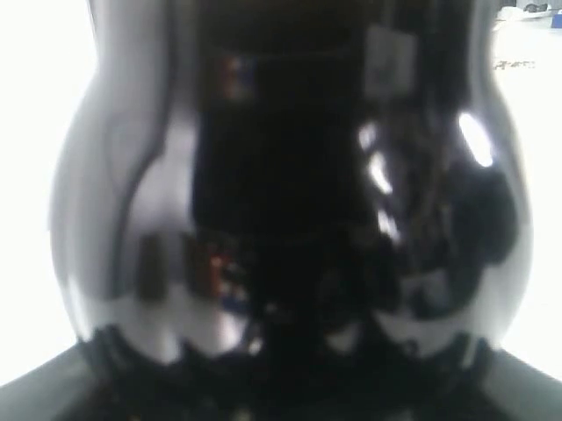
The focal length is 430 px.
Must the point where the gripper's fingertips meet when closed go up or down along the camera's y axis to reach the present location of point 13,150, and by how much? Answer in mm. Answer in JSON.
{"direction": "up", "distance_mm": 103}

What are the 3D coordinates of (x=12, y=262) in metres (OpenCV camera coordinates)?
(-0.237, 0.064, 0.389)

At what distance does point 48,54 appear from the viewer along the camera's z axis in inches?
30.42

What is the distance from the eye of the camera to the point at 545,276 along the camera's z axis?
32.8cm

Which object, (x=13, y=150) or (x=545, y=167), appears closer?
(x=545, y=167)

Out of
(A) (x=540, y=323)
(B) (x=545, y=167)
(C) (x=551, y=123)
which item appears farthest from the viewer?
(C) (x=551, y=123)

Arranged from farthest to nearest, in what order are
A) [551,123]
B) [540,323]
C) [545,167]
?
1. [551,123]
2. [545,167]
3. [540,323]

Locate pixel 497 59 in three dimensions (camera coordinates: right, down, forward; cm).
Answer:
(59.7, -36.2, 119.6)

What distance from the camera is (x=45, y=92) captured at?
77.9 cm

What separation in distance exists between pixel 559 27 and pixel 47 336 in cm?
220.1

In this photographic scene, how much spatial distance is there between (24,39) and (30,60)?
34 mm

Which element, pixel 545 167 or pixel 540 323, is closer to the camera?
pixel 540 323

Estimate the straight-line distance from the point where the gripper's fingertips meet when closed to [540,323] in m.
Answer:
0.24

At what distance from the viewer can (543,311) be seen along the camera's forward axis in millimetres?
294

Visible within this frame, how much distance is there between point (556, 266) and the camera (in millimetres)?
337

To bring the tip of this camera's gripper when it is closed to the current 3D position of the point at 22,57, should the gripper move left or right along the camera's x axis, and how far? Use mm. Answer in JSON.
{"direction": "left", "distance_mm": 442}

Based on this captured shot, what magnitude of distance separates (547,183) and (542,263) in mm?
166

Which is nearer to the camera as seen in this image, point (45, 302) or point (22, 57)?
point (45, 302)

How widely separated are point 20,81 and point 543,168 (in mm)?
809

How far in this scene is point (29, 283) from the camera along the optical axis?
357mm

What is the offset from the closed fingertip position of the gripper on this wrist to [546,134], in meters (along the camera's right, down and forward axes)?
(0.373, -0.111, 0.493)

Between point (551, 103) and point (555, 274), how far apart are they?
21.40 inches

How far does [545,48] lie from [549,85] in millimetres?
559

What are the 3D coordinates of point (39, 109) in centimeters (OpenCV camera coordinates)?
(-42.7, -14.6, 77.7)

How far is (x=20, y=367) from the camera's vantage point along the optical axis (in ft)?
0.90

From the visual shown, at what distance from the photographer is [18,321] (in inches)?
12.37

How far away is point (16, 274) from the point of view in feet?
1.22
